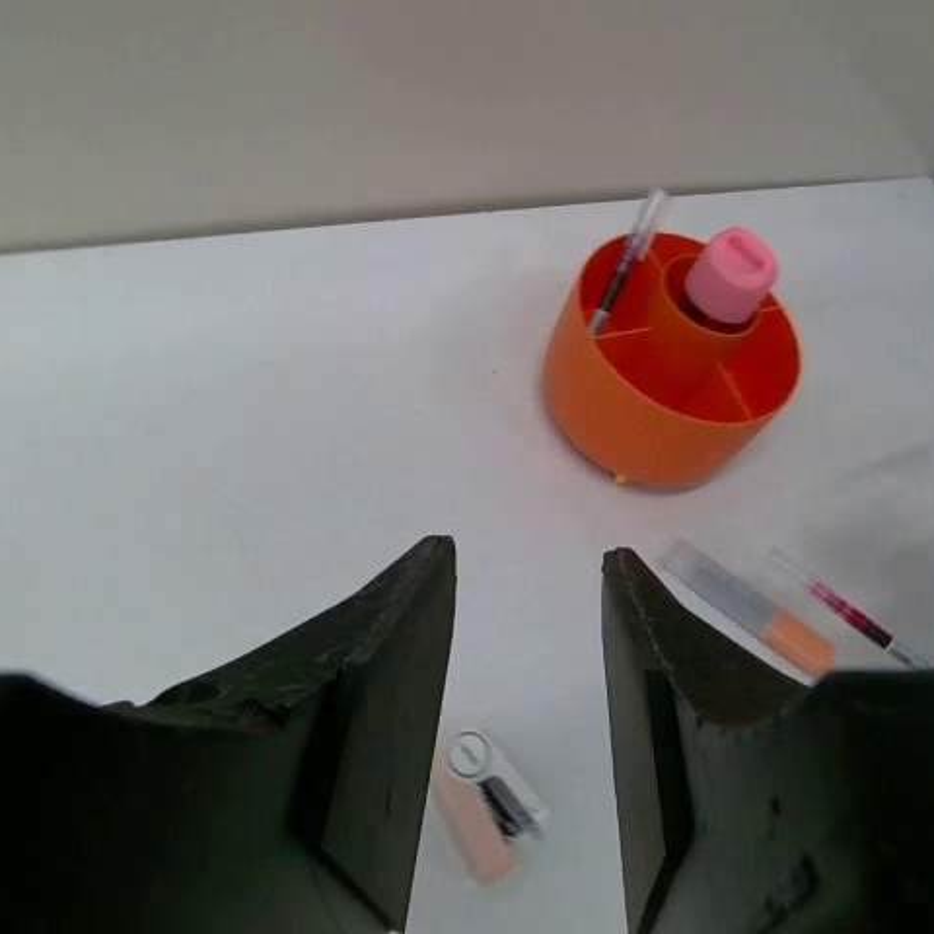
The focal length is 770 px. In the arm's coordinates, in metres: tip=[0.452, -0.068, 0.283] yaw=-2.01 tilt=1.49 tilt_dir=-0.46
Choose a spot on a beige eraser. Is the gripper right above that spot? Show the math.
Beige eraser: pixel (483, 847)
Going straight down, the gripper lands at: (371, 812)
Offset right in the image ≈ 0.050 m
Offset up in the image ≈ -0.014 m
Image right, in the arm's axes = (cos(yaw), sin(yaw)) = (cos(-2.01), sin(-2.01)) = (-0.425, -0.905)
Image up, in the arm's axes = (-sin(yaw), cos(yaw)) = (0.905, -0.425)
Move = offset right · image right + offset up · image up = 0.050 · (-0.425, -0.905) + (-0.014) · (0.905, -0.425) = (-0.034, -0.039) m
Goal = tip + move = (0.452, -0.068) + (-0.034, -0.039) = (0.418, -0.107) m
Length of the move = √((-0.034)² + (-0.039)²) = 0.052 m
Lined up (within 0.02 m)? 0.052 ≥ 0.02, so no
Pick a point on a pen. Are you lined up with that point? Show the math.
Pen: pixel (656, 203)
Going straight down, the gripper lands at: (371, 812)
Offset right in the image ≈ 0.110 m
Offset up in the image ≈ 0.333 m
Image right, in the arm's axes = (cos(yaw), sin(yaw)) = (cos(-2.01), sin(-2.01)) = (-0.425, -0.905)
Image up, in the arm's axes = (-sin(yaw), cos(yaw)) = (0.905, -0.425)
Move = offset right · image right + offset up · image up = 0.110 · (-0.425, -0.905) + 0.333 · (0.905, -0.425) = (0.255, -0.241) m
Goal = tip + move = (0.452, -0.068) + (0.255, -0.241) = (0.707, -0.309) m
Length of the move = √(0.255² + (-0.241)²) = 0.351 m
Lined up (within 0.02 m)? 0.351 ≥ 0.02, so no
